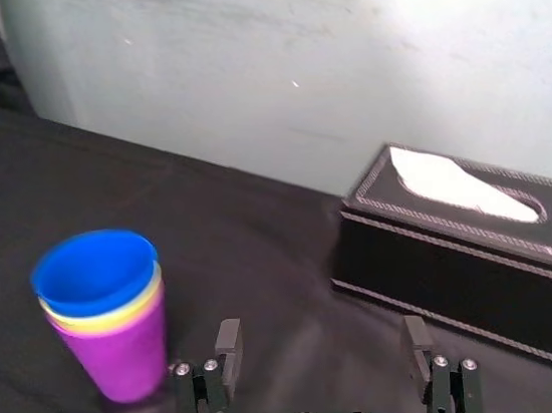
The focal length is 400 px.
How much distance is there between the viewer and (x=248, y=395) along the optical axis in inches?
10.74

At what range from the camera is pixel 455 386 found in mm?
145

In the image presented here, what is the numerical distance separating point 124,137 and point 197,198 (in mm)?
636

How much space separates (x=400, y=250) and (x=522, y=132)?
1.398ft

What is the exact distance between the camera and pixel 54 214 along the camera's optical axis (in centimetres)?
45.1

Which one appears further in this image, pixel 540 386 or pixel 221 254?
pixel 221 254

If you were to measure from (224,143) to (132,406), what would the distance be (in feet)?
2.181

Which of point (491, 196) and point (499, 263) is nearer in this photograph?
point (499, 263)

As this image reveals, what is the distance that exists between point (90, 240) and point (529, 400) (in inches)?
12.49

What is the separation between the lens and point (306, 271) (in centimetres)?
37.5

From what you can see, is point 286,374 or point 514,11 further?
point 514,11

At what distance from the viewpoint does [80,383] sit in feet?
0.922

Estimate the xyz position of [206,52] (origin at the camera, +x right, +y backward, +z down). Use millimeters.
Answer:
(-136, -781, -301)

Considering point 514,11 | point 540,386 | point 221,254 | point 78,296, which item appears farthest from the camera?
point 514,11

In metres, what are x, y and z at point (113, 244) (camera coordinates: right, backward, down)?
(-0.103, -0.257, 0.024)

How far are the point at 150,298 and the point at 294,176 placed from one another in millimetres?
618

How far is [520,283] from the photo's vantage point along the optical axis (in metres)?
0.264

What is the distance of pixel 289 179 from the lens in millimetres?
837

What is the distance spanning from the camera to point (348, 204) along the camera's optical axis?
302mm

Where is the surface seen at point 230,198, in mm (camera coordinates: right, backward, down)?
(-54, -480, -9)

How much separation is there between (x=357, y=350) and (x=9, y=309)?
28.8 centimetres

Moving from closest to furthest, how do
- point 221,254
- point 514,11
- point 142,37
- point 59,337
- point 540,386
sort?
point 540,386
point 59,337
point 221,254
point 514,11
point 142,37

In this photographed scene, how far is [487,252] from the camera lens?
0.866 feet
